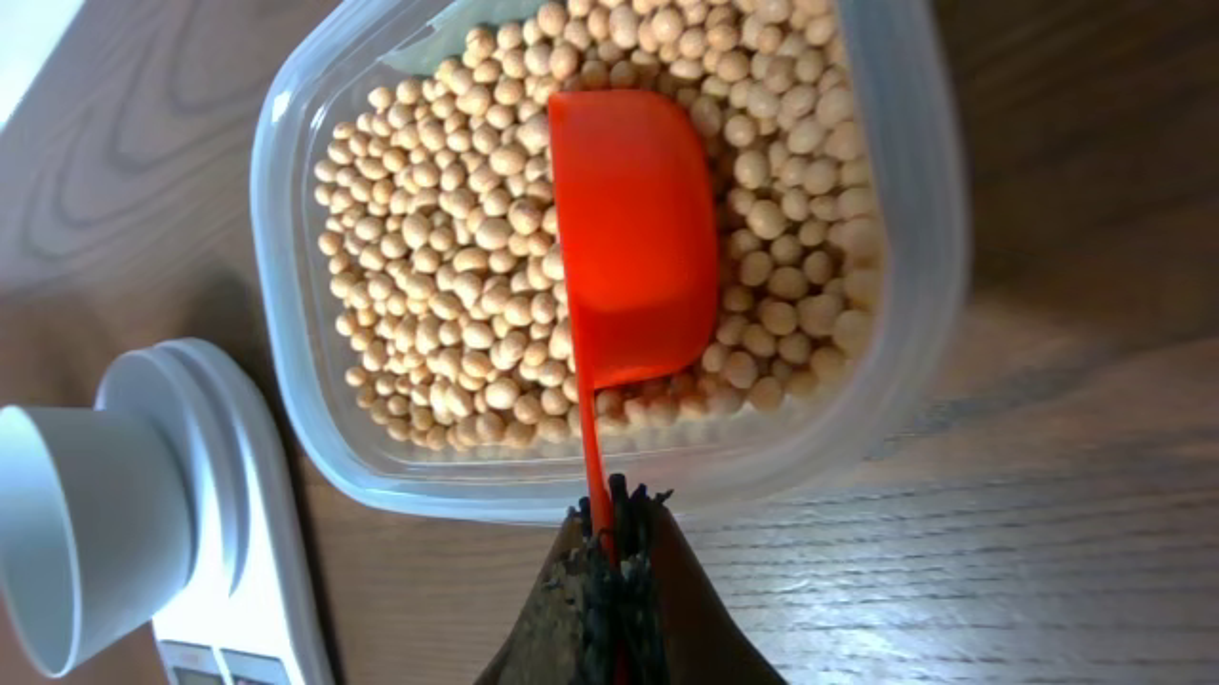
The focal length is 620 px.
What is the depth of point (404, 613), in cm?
26.5
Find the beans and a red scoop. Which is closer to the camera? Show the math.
Beans: pixel (421, 286), depth ≈ 15.5 cm
Red scoop: pixel (635, 240), depth ≈ 11.0 cm
Compare the depths: 11.0 < 15.5
Closer to the camera: red scoop
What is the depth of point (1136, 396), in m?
0.126
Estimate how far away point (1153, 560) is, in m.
0.126
